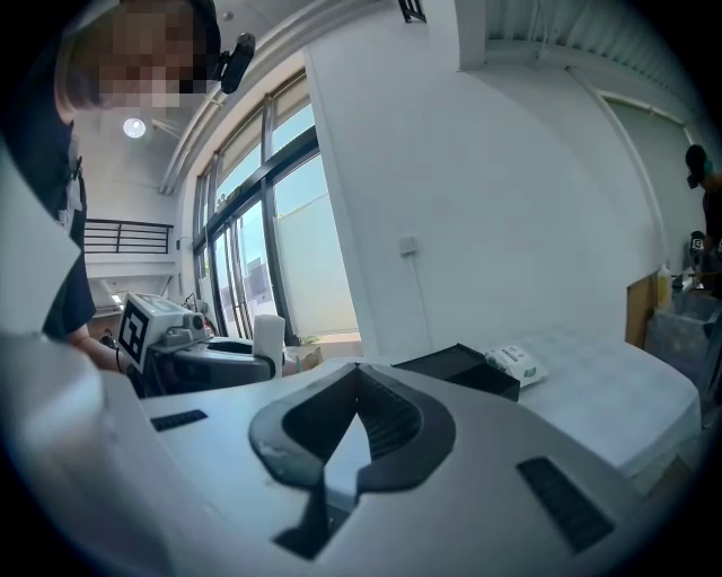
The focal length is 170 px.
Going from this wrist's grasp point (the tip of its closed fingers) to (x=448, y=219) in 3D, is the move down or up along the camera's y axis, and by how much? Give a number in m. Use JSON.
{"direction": "up", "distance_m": 0.387}

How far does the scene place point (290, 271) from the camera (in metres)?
1.638

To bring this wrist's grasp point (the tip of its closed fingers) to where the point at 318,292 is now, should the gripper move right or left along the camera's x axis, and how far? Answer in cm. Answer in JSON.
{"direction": "left", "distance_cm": 37.5}

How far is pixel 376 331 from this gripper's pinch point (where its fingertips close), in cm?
89.1

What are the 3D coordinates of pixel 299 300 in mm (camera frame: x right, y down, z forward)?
(-604, 157, 1609)

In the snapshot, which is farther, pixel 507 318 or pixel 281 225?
pixel 281 225

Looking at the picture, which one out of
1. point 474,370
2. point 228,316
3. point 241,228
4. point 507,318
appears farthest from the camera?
point 228,316

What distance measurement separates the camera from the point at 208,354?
0.393 ft

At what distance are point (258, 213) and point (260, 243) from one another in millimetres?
402

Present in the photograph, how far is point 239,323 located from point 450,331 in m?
2.513

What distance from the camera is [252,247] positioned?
1.889 meters

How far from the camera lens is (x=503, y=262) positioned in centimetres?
68.9

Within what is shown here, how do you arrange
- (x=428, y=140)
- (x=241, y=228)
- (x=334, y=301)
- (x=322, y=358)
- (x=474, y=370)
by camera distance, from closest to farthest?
(x=474, y=370) → (x=428, y=140) → (x=322, y=358) → (x=334, y=301) → (x=241, y=228)

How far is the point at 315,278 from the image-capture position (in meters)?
1.513

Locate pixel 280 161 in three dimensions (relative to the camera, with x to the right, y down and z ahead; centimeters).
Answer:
(-91.1, -138.6, 157.1)

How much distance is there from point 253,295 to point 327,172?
1678 mm

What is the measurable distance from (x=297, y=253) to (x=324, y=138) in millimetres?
1036

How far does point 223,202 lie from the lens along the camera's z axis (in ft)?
6.763

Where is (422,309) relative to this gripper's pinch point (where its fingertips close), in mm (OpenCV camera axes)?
(330, 79, 754)

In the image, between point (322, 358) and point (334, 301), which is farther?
point (334, 301)

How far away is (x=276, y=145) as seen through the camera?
5.768 ft

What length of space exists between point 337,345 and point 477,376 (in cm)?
125.6

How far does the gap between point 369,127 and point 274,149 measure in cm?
166.1

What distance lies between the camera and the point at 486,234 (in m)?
0.715

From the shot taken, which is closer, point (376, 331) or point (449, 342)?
point (449, 342)

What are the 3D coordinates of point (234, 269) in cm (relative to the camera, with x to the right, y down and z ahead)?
(-177.7, -20.2, 205.8)

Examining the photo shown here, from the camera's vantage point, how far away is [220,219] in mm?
2132
